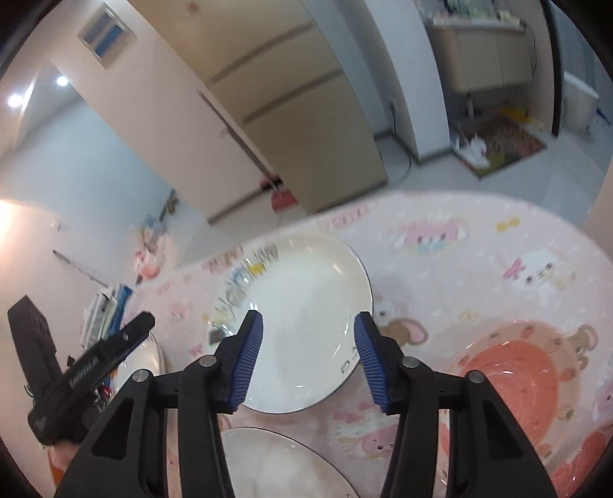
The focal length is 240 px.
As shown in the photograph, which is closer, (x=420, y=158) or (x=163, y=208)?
(x=420, y=158)

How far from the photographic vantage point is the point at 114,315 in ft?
1.532

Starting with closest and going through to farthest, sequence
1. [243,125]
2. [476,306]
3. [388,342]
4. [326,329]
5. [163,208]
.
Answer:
[388,342], [476,306], [326,329], [243,125], [163,208]

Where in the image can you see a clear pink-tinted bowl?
[536, 383]

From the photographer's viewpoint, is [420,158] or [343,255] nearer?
[343,255]

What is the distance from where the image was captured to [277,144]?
3.334ft

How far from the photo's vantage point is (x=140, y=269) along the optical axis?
206.1 centimetres

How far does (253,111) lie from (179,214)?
7.404ft

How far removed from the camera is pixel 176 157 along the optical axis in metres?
1.435

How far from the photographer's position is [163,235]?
8.317 ft

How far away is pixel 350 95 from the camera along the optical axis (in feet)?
2.746

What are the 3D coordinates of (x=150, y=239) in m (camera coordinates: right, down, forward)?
(-1.855, -0.196, 2.389)

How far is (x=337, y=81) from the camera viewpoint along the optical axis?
78.1 cm

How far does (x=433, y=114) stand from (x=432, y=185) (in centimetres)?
41.4

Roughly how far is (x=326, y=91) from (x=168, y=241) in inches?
92.44

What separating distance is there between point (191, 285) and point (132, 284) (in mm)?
2571

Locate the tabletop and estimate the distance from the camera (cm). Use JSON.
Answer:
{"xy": [479, 268], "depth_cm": 18.7}

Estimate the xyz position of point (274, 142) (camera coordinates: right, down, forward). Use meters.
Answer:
(-0.143, -0.529, 1.005)

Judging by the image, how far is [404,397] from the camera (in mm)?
63
